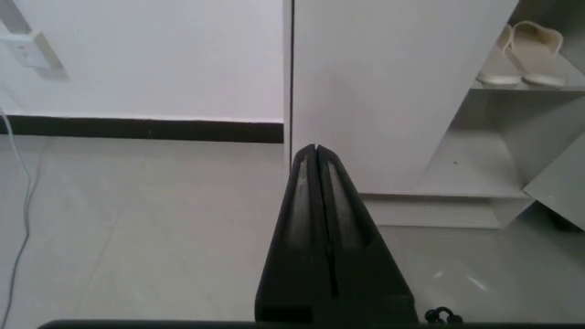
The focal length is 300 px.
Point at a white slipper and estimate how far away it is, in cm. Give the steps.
Pixel: (535, 40)
Endpoints: (508, 53), (557, 53)
Size in pixels = 557 − 508 = 49 px
True size ≈ 7.6 cm
Distance from the camera = focal length × true size ÷ size in pixels = 300 × 7.6 ÷ 49 = 46.5 cm
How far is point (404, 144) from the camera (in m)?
0.452
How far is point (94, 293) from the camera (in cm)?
56.0
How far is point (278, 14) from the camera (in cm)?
55.4
